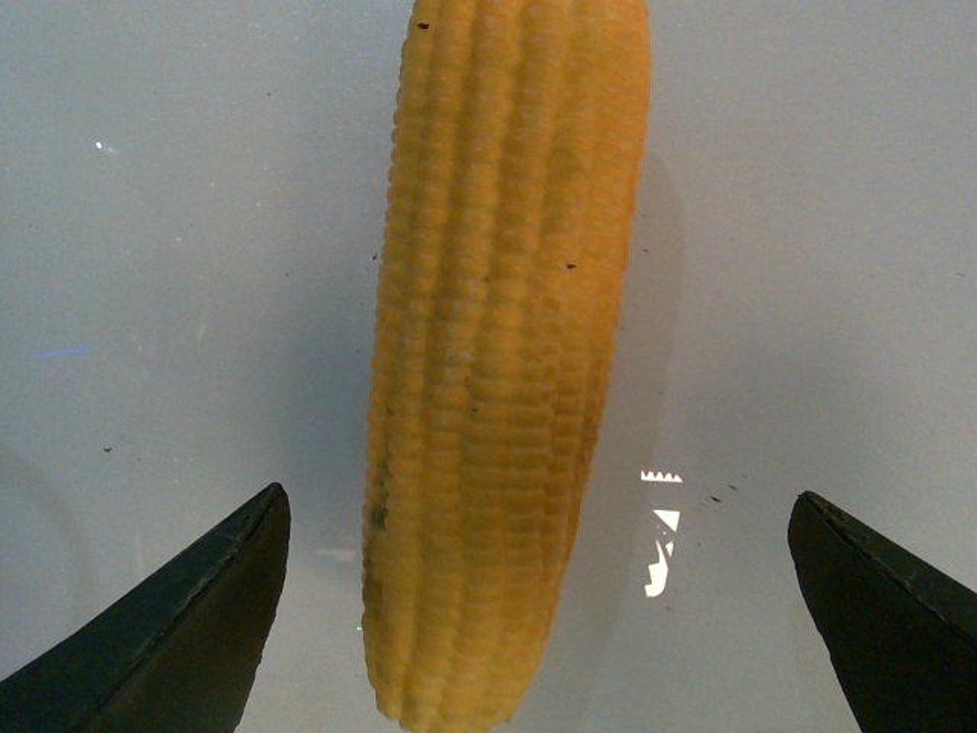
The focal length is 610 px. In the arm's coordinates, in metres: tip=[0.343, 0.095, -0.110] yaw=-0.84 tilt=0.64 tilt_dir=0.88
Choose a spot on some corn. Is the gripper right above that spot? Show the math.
Corn: pixel (524, 95)
Spot straight below the gripper: (536, 509)
Gap right in the picture ≈ -0.003 m
Gap up in the picture ≈ 0.066 m
Picture right, in the arm's axes = (cos(yaw), sin(yaw)) = (cos(-0.84), sin(-0.84)) = (0.667, -0.745)
Picture up, in the arm's axes = (-sin(yaw), cos(yaw)) = (0.745, 0.667)
Move = gap right × picture right + gap up × picture up = -0.003 × (0.667, -0.745) + 0.066 × (0.745, 0.667) = (0.047, 0.046) m
Target = tip + move = (0.343, 0.095) + (0.047, 0.046) = (0.390, 0.141) m
Length of the move = √(0.047² + 0.046²) = 0.066 m
Lined up (within 0.02 m)? 0.066 ≥ 0.02, so no
